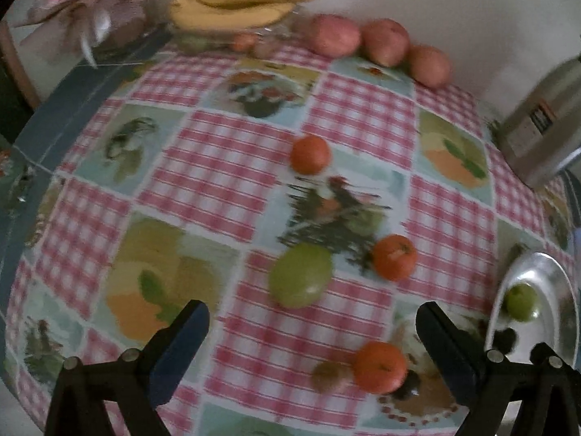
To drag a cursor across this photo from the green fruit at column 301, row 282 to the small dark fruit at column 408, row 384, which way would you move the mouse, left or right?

right

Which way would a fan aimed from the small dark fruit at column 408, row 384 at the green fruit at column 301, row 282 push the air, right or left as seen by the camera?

left

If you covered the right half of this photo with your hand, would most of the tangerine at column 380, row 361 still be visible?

no

